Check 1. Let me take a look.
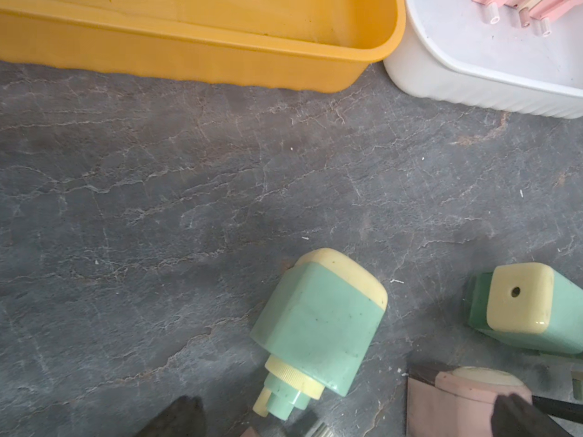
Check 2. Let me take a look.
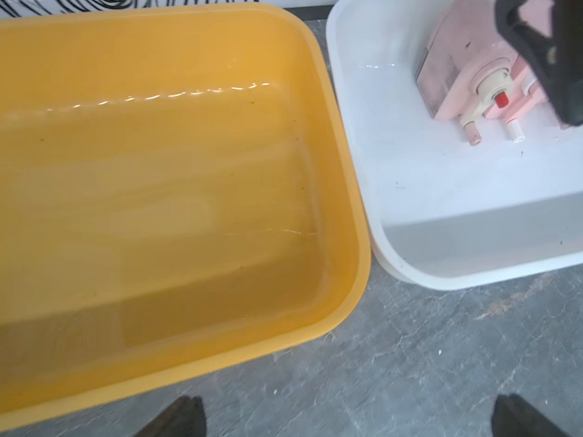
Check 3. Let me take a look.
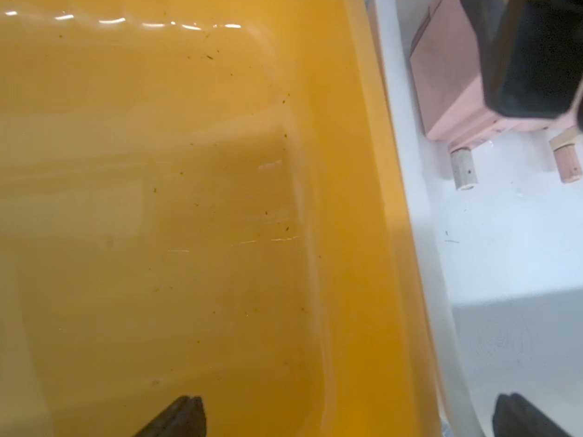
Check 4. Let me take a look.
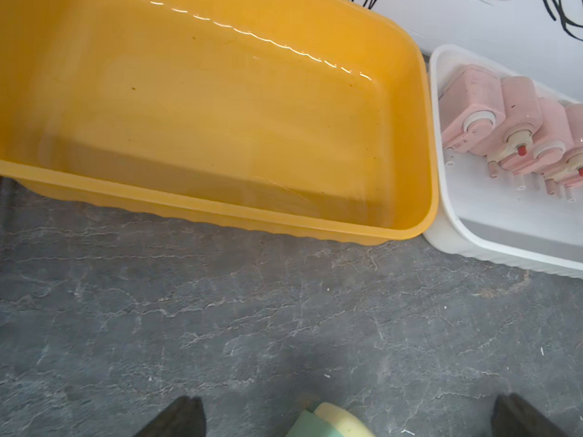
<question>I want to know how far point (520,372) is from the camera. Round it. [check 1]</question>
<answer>Approximately 11 inches</answer>
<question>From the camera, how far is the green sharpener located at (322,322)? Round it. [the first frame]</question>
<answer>Approximately 6 inches</answer>
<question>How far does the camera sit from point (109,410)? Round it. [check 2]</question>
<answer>Approximately 10 inches</answer>
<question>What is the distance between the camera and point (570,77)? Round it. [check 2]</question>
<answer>Approximately 4 inches</answer>
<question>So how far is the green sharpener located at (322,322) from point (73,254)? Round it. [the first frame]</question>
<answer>Approximately 6 inches</answer>
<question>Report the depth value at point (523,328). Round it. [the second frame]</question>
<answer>Approximately 9 inches</answer>
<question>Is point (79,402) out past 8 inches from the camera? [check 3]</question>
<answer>No</answer>
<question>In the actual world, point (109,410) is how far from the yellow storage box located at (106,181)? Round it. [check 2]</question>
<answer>Approximately 7 inches</answer>
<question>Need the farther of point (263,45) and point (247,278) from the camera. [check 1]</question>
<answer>Point (247,278)</answer>
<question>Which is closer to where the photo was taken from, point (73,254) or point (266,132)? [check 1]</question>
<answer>Point (73,254)</answer>
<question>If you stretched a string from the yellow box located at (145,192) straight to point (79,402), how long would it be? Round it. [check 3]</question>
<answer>Approximately 3 inches</answer>
